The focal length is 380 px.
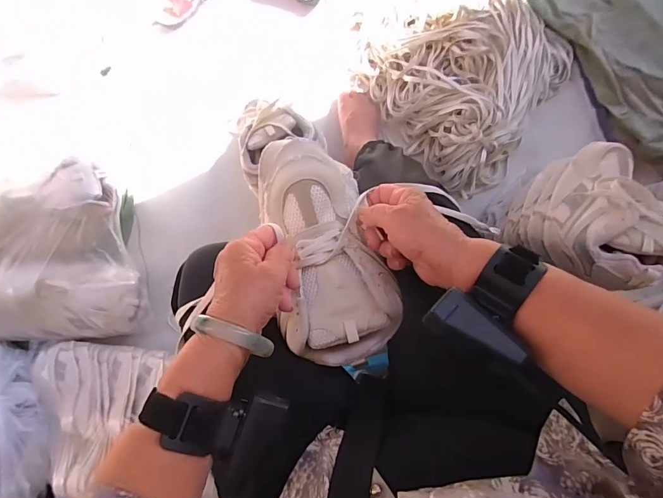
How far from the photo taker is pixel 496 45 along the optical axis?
2.430ft

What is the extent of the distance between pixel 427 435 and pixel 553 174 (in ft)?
1.469

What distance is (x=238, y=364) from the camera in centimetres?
28.0

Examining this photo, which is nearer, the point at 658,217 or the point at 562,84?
the point at 658,217

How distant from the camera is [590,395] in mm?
249

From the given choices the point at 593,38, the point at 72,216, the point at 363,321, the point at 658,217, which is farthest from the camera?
the point at 593,38

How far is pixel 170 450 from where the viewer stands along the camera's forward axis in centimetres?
23.9

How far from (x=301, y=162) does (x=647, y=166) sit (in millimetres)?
725

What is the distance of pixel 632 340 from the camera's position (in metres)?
0.227

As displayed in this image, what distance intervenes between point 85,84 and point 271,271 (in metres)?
0.863

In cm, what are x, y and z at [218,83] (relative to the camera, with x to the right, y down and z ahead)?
(-26.9, -39.0, 94.5)

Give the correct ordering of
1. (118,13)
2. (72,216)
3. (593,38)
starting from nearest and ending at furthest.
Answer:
(72,216)
(593,38)
(118,13)

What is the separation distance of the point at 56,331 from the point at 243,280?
654mm

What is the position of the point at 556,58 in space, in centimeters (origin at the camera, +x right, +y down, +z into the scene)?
(43.9, -36.9, 76.6)

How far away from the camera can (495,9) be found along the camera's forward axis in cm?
76.3

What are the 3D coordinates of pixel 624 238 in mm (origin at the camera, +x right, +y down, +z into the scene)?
(331, -11, 427)

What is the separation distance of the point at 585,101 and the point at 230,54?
774 millimetres

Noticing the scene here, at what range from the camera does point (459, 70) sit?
755 mm

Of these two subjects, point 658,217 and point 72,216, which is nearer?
point 658,217

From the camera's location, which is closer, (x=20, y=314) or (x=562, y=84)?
(x=20, y=314)

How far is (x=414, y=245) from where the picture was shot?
315 mm

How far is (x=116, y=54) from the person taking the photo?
0.924 meters

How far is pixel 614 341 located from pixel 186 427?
0.281m
